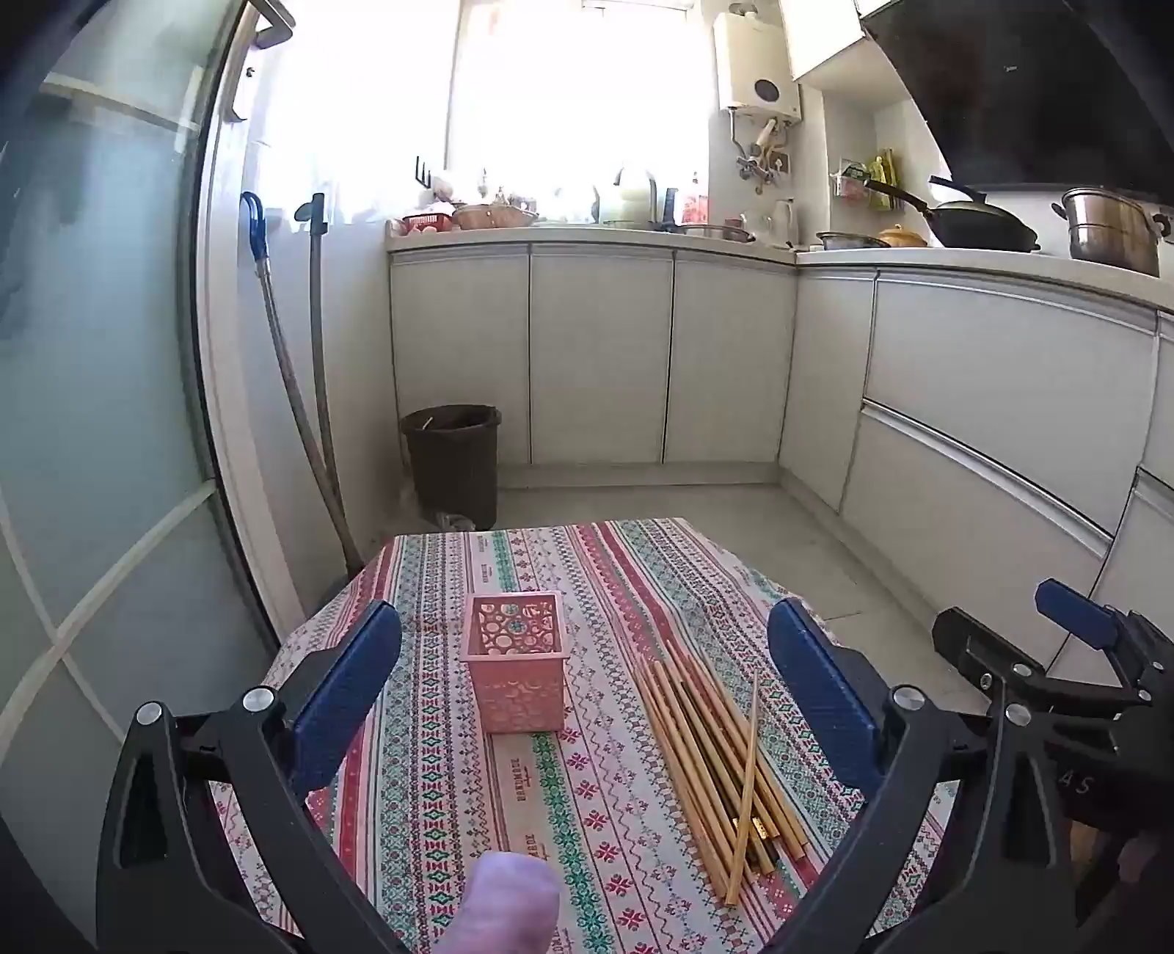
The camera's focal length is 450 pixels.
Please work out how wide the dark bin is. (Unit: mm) 215 mm.
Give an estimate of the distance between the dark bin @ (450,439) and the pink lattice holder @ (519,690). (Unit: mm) 790 mm.
